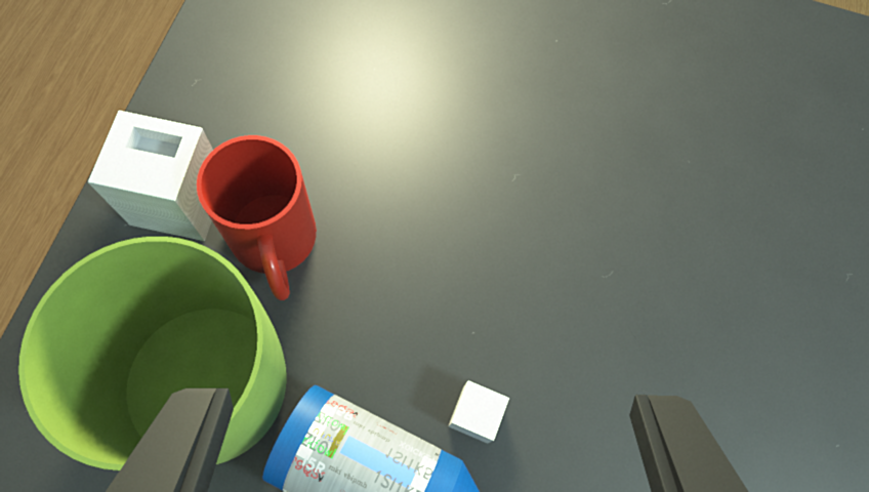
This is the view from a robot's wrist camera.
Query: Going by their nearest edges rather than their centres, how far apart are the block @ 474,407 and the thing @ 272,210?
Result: ~5.6 in
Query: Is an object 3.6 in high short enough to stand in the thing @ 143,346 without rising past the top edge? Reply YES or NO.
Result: YES
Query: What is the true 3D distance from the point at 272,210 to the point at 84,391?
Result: ~7.5 in
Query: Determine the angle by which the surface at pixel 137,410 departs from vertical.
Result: ~90°
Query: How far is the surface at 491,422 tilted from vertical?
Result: ~90°
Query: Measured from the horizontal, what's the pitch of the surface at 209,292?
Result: ~86°
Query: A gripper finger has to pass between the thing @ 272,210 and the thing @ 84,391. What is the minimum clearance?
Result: ~0.5 in
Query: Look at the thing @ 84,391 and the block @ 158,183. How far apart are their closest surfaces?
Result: ~1.9 in
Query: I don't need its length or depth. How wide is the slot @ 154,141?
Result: ~0.7 in
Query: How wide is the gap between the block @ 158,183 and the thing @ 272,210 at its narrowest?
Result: ~0.6 in
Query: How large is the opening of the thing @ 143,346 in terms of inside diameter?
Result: ~4.9 in
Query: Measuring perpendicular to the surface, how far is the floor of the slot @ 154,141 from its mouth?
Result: ~0.6 in
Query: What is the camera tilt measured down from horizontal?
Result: ~70°
